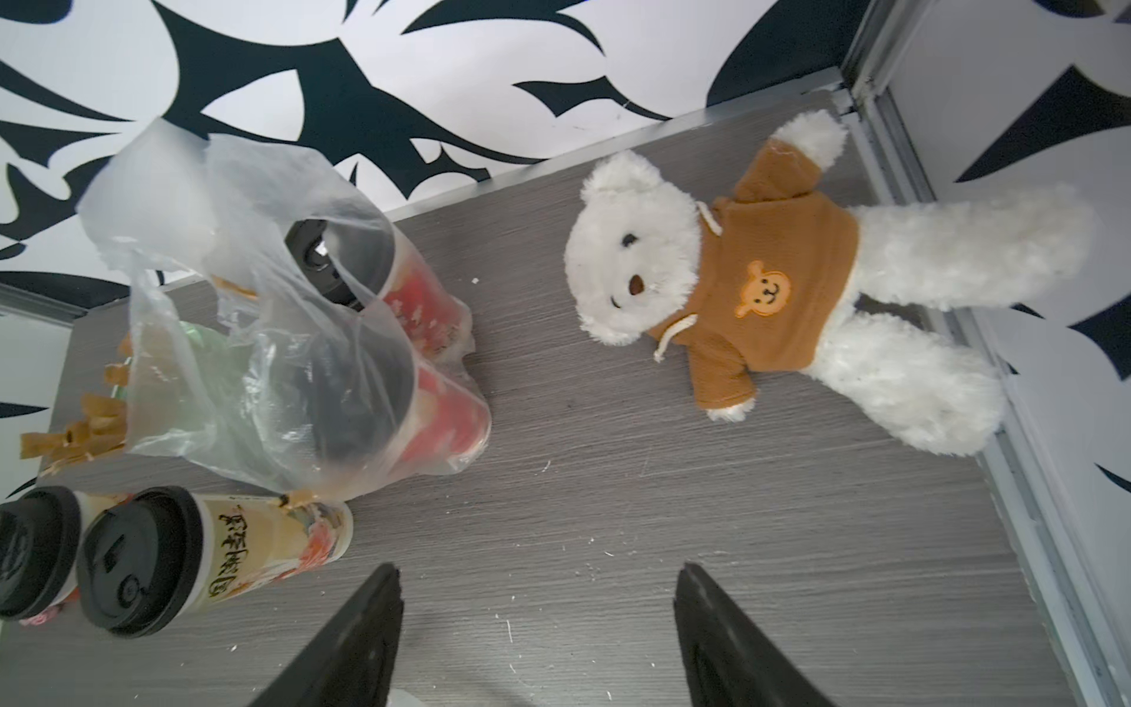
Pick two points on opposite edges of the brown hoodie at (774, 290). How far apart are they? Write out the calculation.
True span ≈ 9.8 cm
Opposite edges: (700, 254), (828, 316)
Apparent span = √((828 - 700)² + (316 - 254)²) = 142 px
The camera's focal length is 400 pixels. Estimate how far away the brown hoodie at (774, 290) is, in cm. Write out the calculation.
Distance = focal length × true span / apparent span = 400 × 9.8 / 142 = 27.6 cm
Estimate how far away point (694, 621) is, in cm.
8.4
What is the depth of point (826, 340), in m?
0.294
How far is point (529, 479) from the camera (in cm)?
38.3
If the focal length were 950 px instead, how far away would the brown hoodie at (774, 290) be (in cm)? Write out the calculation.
Distance = focal length × true span / apparent span = 950 × 9.8 / 142 = 65.6 cm
